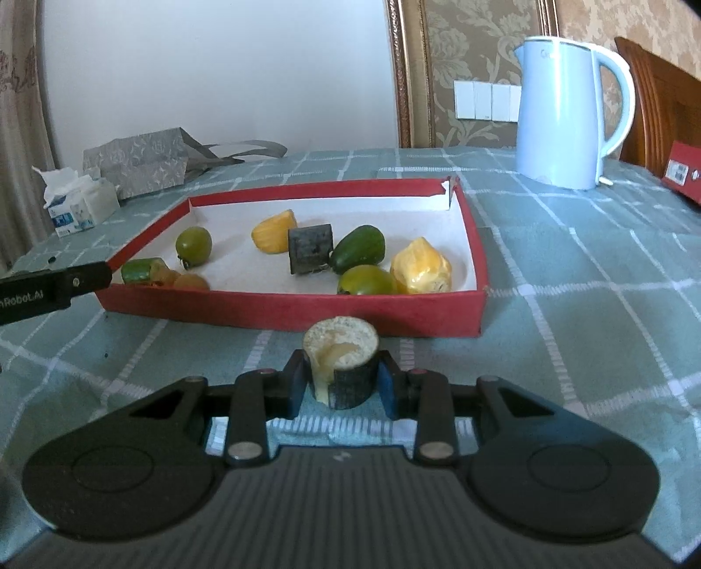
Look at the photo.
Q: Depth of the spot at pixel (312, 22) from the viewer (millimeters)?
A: roughly 623 millimeters
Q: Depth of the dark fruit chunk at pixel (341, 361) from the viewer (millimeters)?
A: roughly 123 millimeters
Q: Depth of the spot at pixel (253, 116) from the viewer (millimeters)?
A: roughly 772 millimeters
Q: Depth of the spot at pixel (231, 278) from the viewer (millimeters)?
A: roughly 263 millimeters
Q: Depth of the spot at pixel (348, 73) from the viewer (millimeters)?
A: roughly 692 millimeters
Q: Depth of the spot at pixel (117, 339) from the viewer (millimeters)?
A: roughly 212 millimeters
